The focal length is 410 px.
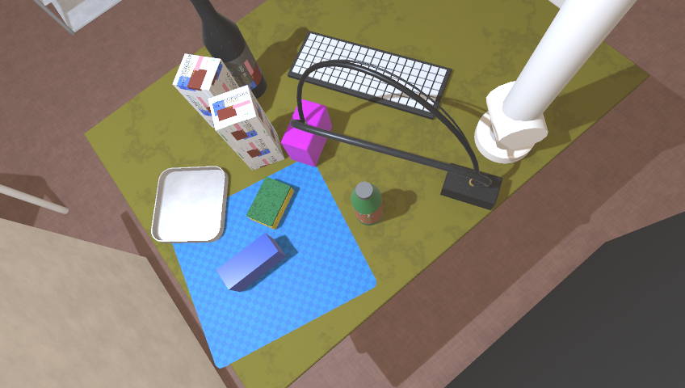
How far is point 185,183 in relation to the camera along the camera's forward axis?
92.3 cm

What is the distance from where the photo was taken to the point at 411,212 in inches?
33.19

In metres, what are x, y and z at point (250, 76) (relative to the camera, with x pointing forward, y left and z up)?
(0.897, 0.202, 0.258)

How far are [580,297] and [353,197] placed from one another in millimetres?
764

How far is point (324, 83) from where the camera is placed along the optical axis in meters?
0.946

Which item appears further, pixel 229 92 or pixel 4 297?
pixel 4 297

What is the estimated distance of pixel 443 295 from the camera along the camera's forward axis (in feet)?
4.831

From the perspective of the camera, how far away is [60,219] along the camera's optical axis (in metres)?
1.753

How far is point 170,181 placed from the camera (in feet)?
3.046

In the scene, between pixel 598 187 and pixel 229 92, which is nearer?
pixel 229 92

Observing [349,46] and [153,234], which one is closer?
[153,234]

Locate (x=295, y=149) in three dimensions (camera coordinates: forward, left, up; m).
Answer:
(0.831, 0.096, 0.091)

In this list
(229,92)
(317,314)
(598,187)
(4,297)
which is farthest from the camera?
(598,187)

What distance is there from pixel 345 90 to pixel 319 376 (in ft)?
3.345

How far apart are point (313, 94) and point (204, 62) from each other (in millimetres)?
259

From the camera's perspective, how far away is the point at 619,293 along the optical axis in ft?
2.940

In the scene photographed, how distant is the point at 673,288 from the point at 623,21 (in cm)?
147.2

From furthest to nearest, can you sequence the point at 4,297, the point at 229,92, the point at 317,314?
1. the point at 4,297
2. the point at 317,314
3. the point at 229,92

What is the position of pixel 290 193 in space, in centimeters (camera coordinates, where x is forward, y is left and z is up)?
(87.0, 11.1, 0.1)

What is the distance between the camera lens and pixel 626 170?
1.528 m

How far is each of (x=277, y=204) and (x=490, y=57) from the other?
58.4cm

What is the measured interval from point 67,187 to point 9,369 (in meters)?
1.244

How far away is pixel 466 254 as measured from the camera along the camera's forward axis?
150.6 centimetres
